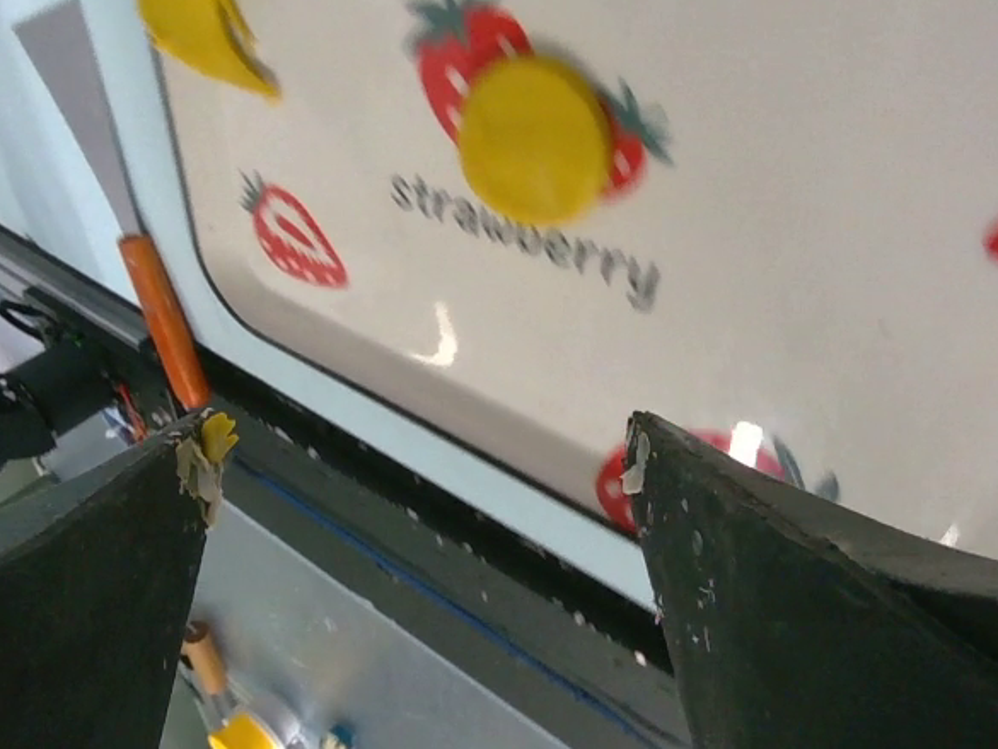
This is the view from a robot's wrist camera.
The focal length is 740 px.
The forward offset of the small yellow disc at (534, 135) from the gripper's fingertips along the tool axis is 4.4 inches.
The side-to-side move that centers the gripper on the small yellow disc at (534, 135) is 1.4 inches right.
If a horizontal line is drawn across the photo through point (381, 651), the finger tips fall above it.
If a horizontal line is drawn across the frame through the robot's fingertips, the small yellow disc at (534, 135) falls above it.
